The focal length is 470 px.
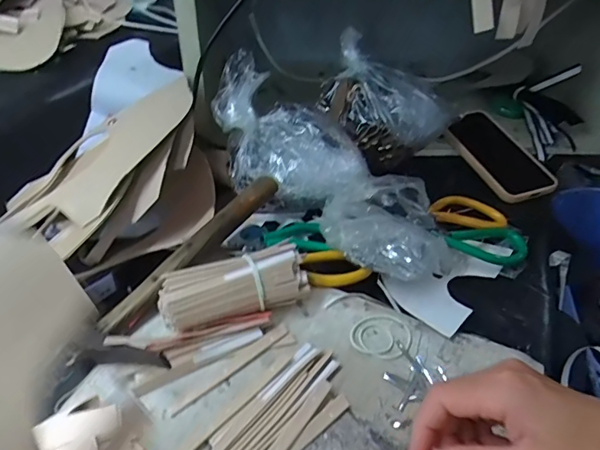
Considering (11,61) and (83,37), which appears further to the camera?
(83,37)

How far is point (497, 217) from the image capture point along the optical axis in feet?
1.72

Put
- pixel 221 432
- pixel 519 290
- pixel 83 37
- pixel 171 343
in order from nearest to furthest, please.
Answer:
pixel 221 432 < pixel 171 343 < pixel 519 290 < pixel 83 37

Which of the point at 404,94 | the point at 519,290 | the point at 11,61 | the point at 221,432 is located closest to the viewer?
the point at 221,432

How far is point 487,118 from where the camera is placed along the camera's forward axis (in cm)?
65.4

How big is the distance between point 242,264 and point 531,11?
483mm

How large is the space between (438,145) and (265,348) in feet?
1.28

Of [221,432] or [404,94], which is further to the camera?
[404,94]

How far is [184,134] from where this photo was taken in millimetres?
461

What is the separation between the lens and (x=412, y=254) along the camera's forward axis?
1.433 feet

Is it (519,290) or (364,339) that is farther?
(519,290)

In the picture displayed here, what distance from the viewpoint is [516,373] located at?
256mm

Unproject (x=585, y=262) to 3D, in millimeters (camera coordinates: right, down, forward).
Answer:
(383, 50, 633)

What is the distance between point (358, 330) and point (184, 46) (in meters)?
0.35

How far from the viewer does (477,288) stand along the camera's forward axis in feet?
1.50

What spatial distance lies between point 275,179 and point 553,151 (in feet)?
1.32

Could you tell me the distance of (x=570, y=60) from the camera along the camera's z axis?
721mm

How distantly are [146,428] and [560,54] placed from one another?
2.436ft

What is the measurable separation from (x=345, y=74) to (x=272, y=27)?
0.991 feet

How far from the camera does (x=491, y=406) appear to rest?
25.1 centimetres

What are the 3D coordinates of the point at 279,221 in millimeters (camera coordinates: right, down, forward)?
(-22, -4, 517)

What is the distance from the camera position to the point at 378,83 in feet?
1.82

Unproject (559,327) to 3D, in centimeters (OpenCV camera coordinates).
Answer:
(24.2, 9.6, 44.1)
